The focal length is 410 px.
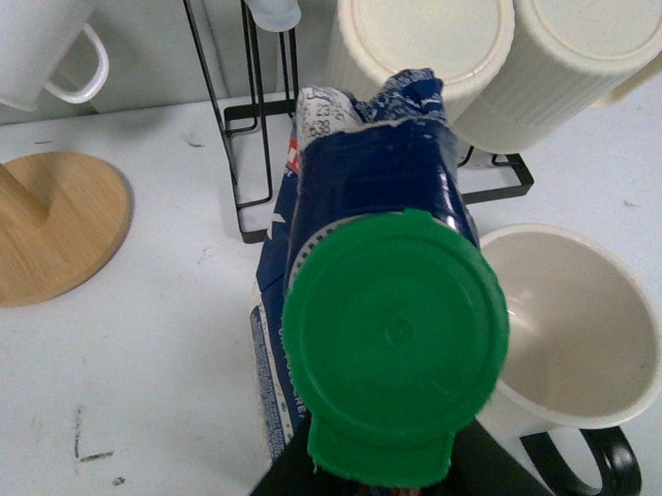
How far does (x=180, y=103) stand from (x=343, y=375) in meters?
0.36

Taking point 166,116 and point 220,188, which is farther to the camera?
point 166,116

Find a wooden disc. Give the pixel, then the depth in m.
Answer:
(52, 222), 0.281 m

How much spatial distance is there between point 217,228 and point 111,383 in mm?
120

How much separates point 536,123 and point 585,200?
13.3cm

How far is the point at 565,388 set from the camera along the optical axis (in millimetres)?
228

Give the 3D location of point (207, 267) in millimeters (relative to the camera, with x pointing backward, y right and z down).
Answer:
(-282, -84, 9)

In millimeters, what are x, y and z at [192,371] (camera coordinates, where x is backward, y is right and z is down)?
(-246, -82, 70)

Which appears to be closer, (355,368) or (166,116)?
(355,368)

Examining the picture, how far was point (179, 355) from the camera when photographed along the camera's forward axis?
0.25 meters

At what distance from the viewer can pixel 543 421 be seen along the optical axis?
159 millimetres

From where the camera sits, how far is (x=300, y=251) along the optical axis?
6.7 centimetres

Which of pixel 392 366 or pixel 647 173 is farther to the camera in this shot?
pixel 647 173

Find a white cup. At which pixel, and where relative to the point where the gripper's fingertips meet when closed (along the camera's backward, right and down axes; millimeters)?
(48,52), offset (-101, -149, -122)

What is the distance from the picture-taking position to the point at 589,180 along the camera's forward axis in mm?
332

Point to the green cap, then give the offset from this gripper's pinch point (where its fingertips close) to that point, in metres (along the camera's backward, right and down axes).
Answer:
(397, 342), offset (0.044, 0.000, -0.009)

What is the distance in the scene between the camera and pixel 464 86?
166 mm

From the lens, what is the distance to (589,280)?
21.5cm

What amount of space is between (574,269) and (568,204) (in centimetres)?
12.5

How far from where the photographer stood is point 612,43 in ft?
0.59
